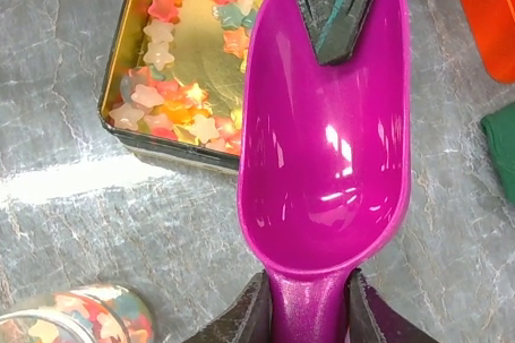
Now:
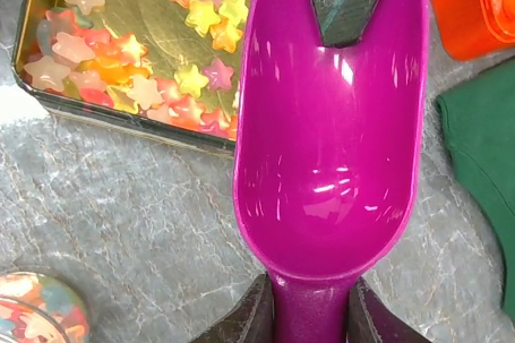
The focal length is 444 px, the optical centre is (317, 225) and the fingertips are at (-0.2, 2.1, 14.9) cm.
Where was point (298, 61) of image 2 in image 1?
[296, 81]
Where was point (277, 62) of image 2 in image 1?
[277, 83]
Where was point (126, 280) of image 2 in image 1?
[187, 294]
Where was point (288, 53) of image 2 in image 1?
[284, 74]
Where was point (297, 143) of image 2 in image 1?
[299, 154]
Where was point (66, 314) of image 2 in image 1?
[133, 319]
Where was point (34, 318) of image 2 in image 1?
[108, 320]
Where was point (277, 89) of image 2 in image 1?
[278, 107]
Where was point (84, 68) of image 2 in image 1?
[156, 112]
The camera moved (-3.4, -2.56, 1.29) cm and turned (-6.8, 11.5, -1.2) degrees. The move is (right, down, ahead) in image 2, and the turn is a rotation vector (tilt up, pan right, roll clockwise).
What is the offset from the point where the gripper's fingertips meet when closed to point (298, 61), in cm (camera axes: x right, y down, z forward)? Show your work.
Match in image 1: (296, 81)
Lens distortion: small
Corrected for the turn = (296, 81) rotated by (6.8, -11.5, 1.2) degrees = (205, 13)
Disparity in x = 205 - 298 = -93 px
Pixels from centre = 205 - 317 = -112 px
Depth = (focal length * move right - pixels from centre * move ahead) / disparity = (444 * (-3.4) - (-112) * 1.29) / (-93) = (-1509.6 - (-144.48)) / (-93) = -1365.12 / (-93) = 14.7 cm
Right of the camera = (x - centre x) * depth / focal length = (298 - 317) * 14.7 / 444 = -0.6 cm
Down from the camera = (y - centre y) * depth / focal length = (61 - 225) * 14.7 / 444 = -5.4 cm
From the fingertips = (right, down, depth) - fingertips = (-0.6, -5.4, 14.7) - (-0.2, 2.1, 14.9) = (-0.4, -7.5, -0.2) cm
Would closing now pinch that exact spot? no
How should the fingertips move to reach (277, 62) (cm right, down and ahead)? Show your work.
Match in image 1: (277, 83)
Lens distortion: small
Corrected for the turn = (277, 83) rotated by (6.8, -11.5, 1.2) degrees = (184, 13)
Disparity in x = 184 - 277 = -93 px
Pixels from centre = 184 - 317 = -133 px
Depth = (focal length * move right - pixels from centre * move ahead) / disparity = (444 * (-3.4) - (-133) * 1.29) / (-93) = (-1509.6 - (-171.57)) / (-93) = -1338.03 / (-93) = 14.4 cm
Right of the camera = (x - centre x) * depth / focal length = (277 - 317) * 14.4 / 444 = -1.3 cm
Down from the camera = (y - centre y) * depth / focal length = (62 - 225) * 14.4 / 444 = -5.3 cm
From the fingertips = (right, down, depth) - fingertips = (-1.3, -5.3, 14.4) - (-0.2, 2.1, 14.9) = (-1.1, -7.4, -0.5) cm
Would closing now pinch that exact spot? no
